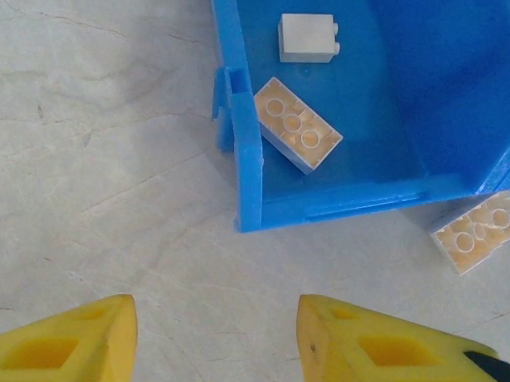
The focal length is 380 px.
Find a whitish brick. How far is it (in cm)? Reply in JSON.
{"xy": [308, 38], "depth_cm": 27.8}
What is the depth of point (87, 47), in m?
0.292
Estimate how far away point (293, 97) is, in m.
0.262
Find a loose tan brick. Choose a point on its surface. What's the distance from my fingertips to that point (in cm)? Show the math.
Where the fingertips would meet: pixel (216, 316), depth: about 9.3 cm
Loose tan brick: pixel (482, 229), depth: about 25.4 cm
Forward = object depth - fingertip depth = 25.4 - 9.3 = 16.1 cm
Right of the fingertips: about 18.1 cm
Down from the fingertips: about 0.4 cm
Distance = sqrt(forward^2 + right^2 + down^2) = sqrt(16.1^2 + 18.1^2 + 0.4^2) = 24.2 cm
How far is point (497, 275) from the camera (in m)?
0.270
